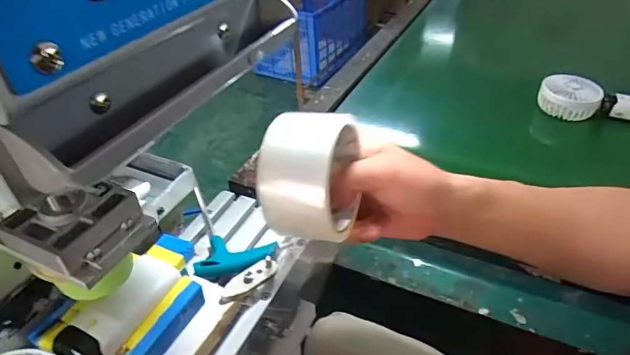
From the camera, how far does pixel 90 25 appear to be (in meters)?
0.15

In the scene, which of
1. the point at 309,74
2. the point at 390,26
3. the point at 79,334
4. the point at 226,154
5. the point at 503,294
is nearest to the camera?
the point at 79,334

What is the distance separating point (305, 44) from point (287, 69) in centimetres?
29.8

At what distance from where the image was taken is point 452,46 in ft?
5.91

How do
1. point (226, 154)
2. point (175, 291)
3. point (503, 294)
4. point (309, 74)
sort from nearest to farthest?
point (175, 291)
point (503, 294)
point (226, 154)
point (309, 74)

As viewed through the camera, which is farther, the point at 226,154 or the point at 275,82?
the point at 275,82

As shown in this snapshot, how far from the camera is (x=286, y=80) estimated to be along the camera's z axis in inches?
95.31

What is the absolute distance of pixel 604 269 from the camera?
15.48 inches

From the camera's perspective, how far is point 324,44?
2.50 meters

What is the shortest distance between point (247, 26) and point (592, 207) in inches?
13.38

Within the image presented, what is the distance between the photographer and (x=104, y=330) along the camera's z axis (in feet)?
1.03

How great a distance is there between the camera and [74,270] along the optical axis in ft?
0.88

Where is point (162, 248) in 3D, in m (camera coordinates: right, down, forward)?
(-0.130, 0.061, 0.378)

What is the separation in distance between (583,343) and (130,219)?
1.961ft

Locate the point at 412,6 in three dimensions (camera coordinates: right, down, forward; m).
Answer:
(0.267, -0.469, 1.210)

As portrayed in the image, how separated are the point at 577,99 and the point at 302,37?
1.61 meters

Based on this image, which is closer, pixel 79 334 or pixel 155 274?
pixel 79 334

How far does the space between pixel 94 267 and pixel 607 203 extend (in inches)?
16.61

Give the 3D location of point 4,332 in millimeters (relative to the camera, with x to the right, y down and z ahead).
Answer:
(-226, 113, 321)

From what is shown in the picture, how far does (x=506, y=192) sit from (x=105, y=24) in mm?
342

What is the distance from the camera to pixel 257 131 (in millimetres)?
2099

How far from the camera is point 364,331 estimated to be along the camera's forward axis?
547 mm

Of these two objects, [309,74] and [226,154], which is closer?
[226,154]
